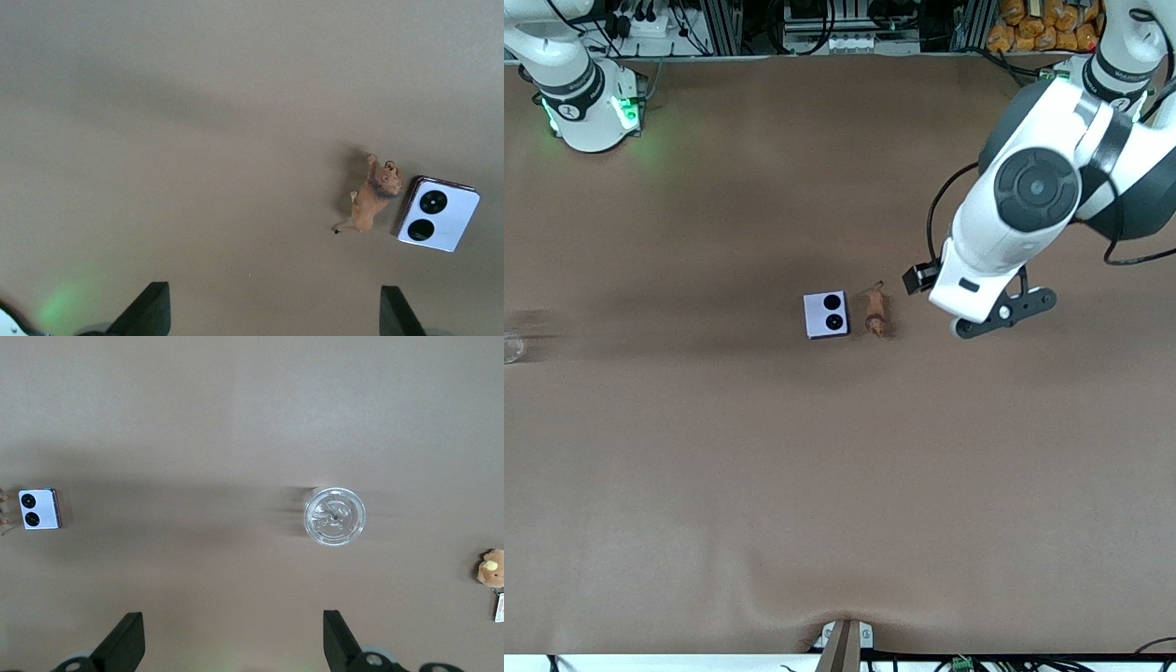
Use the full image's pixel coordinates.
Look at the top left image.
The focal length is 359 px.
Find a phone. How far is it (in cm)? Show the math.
Location: (439, 214)
Edges: (404, 201), (466, 227)
Apparent size = √((466 − 404)² + (227 − 201)²) = 67 px
Actual size ≈ 8.0 cm
Depth = focal length × actual size ÷ apparent size = 359 × 8.0 ÷ 67 = 42.9 cm
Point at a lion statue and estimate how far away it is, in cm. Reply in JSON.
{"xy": [373, 199], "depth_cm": 37.7}
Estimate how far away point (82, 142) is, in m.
0.426
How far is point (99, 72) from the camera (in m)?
0.391
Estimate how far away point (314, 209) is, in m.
0.445
